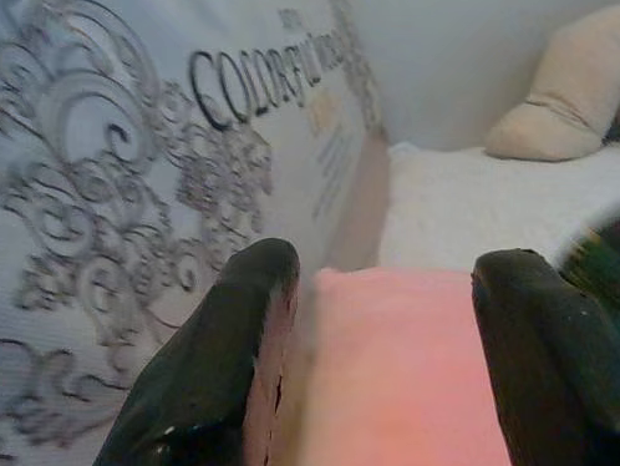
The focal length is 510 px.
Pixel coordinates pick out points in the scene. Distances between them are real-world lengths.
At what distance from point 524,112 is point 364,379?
954mm

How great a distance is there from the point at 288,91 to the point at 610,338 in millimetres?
524

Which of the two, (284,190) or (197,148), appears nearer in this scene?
(197,148)

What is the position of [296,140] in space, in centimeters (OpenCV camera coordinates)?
(-1.4, -9.7, 54.0)

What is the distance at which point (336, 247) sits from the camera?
1.975ft

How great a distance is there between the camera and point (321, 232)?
55.1 centimetres

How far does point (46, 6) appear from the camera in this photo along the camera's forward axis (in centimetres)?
23.4

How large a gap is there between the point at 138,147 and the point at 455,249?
53.6 cm

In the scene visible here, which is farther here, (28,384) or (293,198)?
(293,198)

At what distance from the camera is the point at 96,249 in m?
0.222

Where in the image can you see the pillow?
(402, 426)

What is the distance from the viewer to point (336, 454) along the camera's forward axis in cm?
24.0

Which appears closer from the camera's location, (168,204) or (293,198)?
(168,204)

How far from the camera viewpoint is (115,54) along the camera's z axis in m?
0.272

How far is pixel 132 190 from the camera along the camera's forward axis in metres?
0.257

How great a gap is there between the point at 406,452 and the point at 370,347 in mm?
87

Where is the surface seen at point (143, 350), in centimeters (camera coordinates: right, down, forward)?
(-7.4, 5.3, 23.5)

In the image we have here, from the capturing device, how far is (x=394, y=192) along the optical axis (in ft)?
3.186
